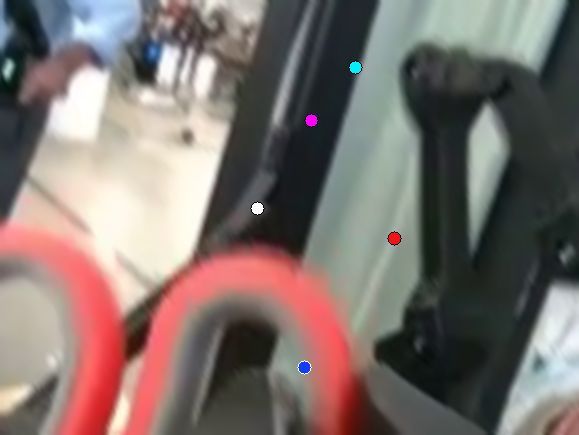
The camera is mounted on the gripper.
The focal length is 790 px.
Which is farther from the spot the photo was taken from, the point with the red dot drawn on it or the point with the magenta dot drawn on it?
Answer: the point with the red dot drawn on it
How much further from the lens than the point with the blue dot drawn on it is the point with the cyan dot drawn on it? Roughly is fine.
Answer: 439 mm
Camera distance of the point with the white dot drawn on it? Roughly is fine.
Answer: 536 mm
